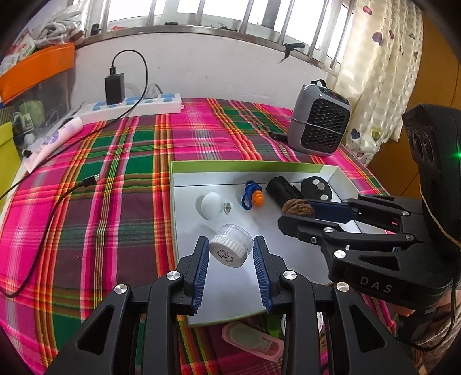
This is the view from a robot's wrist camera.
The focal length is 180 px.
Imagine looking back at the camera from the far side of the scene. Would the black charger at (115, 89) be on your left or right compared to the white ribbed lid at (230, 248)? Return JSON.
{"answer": "right"}
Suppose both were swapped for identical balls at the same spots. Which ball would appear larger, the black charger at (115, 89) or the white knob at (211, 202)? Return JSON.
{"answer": "the white knob"}
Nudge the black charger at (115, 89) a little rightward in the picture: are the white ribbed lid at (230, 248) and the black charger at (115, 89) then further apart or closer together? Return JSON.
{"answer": "closer together"}
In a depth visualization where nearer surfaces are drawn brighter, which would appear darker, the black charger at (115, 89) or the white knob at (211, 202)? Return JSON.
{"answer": "the black charger"}
